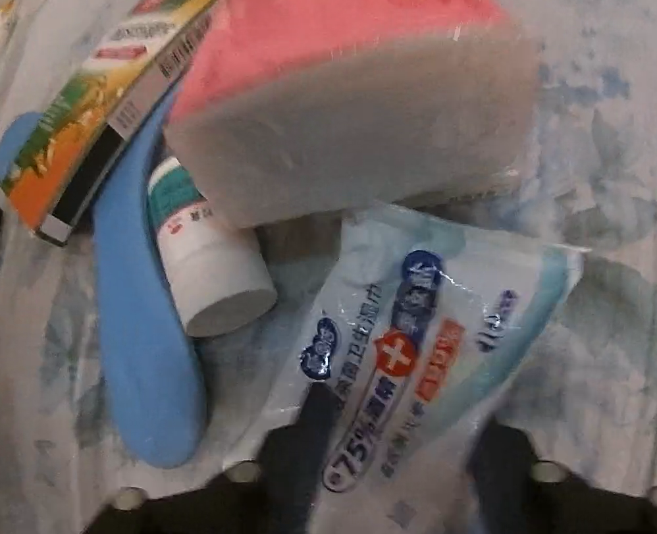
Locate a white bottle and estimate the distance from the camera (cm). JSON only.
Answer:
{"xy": [208, 261], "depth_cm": 12.1}

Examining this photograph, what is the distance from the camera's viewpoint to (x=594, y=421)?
108 mm

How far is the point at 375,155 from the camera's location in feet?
0.314

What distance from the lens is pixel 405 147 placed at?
9.4 centimetres

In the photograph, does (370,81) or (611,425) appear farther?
(611,425)

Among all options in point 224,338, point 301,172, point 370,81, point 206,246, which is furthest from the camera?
point 224,338

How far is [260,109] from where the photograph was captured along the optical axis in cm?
8.4

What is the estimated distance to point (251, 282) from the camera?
4.85 inches

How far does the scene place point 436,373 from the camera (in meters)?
0.102

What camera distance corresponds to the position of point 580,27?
0.499 feet

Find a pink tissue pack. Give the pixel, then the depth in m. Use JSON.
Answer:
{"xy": [353, 103], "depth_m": 0.083}

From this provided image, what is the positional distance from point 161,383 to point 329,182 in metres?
0.093

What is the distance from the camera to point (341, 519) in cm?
9.7

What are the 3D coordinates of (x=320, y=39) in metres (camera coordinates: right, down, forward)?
(-0.004, -0.052, 0.082)

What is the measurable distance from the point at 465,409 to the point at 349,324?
0.130ft

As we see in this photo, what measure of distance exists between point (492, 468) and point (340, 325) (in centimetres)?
5.7

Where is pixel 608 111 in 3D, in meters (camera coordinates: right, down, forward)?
(0.118, -0.071, 0.137)

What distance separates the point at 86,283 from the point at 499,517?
185mm

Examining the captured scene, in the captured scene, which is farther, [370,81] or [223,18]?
[223,18]
